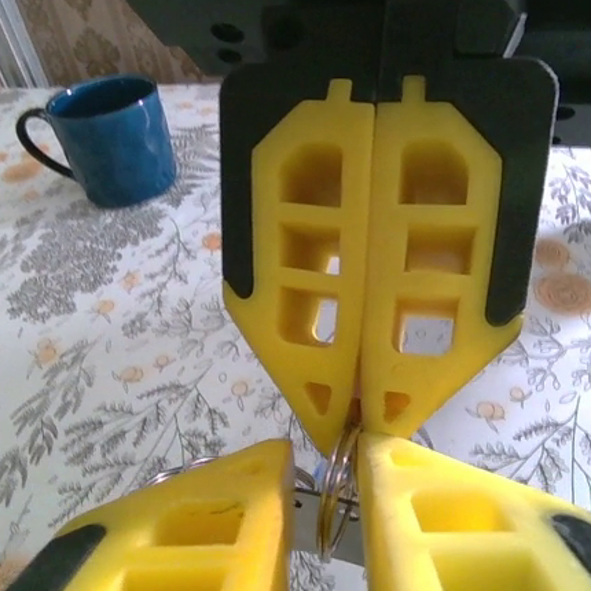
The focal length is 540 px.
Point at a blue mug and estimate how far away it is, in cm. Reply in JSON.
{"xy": [109, 124], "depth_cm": 40.0}
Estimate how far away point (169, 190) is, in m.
0.472
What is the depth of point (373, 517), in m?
0.069
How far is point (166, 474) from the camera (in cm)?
26.3
